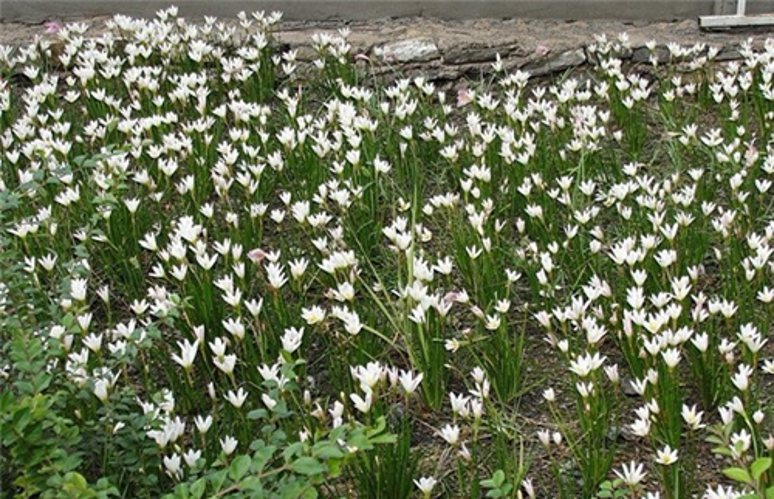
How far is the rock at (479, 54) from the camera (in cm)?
597.7
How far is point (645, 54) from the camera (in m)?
5.875
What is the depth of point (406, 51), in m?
5.961
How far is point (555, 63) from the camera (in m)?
5.906
